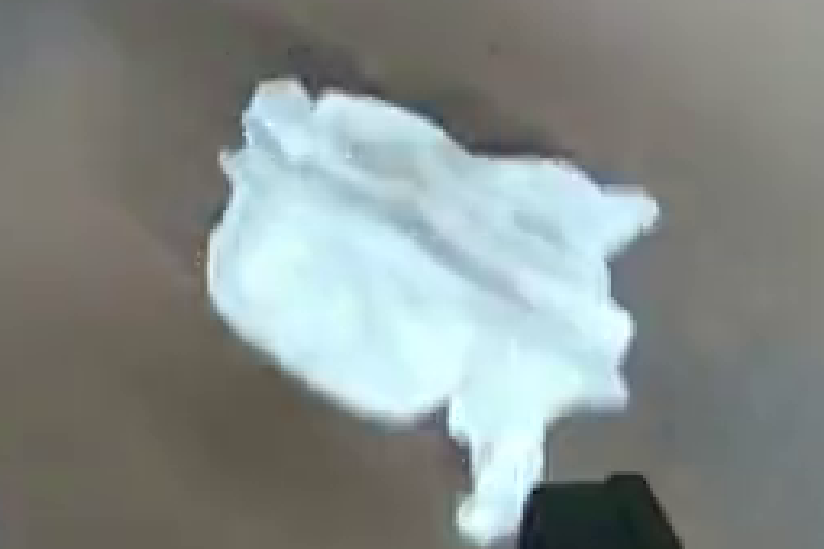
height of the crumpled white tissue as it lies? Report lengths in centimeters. 2.0 centimeters
